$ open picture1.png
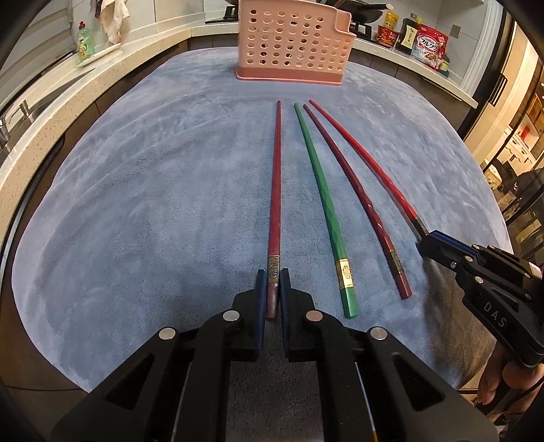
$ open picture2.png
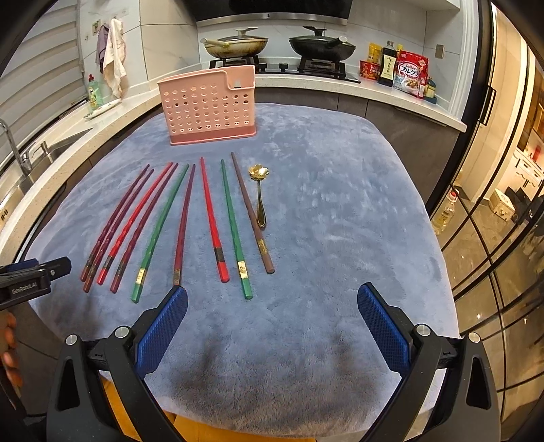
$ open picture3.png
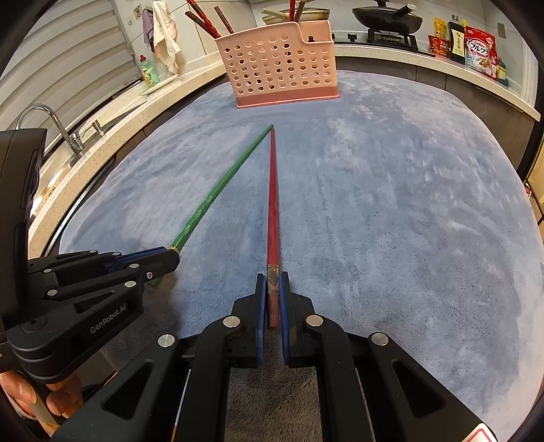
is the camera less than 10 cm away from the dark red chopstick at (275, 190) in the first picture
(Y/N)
N
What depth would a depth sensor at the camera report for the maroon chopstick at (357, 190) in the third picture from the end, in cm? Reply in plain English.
Depth: 17 cm.
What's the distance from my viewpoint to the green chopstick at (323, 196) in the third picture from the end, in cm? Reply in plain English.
Close to 16 cm.
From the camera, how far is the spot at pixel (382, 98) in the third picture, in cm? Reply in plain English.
About 28 cm.
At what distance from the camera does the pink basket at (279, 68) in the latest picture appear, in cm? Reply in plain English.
Looks like 27 cm.
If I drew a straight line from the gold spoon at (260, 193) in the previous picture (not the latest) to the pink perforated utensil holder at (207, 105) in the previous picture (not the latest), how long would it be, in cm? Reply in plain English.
22 cm
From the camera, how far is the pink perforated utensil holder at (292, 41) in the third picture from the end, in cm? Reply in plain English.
Depth: 22 cm.
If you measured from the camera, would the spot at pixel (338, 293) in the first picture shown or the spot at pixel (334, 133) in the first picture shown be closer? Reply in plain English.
I'd say the spot at pixel (338, 293) in the first picture shown.
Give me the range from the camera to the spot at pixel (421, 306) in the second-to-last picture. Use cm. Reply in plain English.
It's 18 cm away.
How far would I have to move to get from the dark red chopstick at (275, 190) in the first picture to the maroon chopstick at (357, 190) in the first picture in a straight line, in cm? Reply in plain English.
7 cm
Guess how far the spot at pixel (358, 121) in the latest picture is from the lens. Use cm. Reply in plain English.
Approximately 24 cm.
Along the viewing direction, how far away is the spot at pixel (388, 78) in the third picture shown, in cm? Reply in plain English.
36 cm or so.
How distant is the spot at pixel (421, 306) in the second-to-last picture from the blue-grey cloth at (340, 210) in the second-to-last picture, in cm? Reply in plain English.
~16 cm
